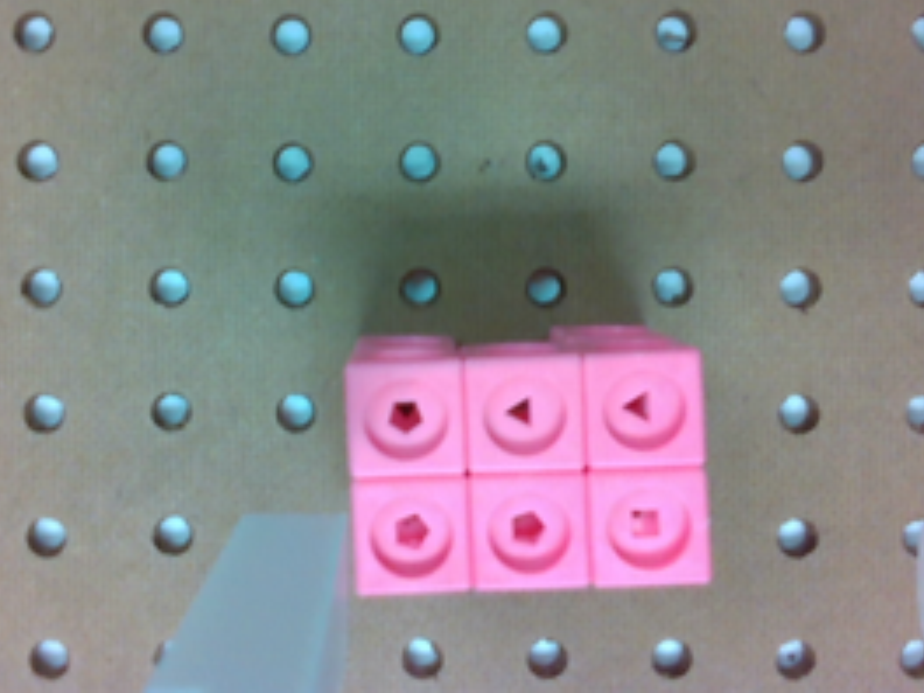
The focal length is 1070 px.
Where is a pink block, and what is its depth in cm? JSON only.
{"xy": [526, 460], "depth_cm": 17.8}
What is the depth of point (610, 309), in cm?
21.6
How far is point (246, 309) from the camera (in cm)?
21.6
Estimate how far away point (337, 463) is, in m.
0.218
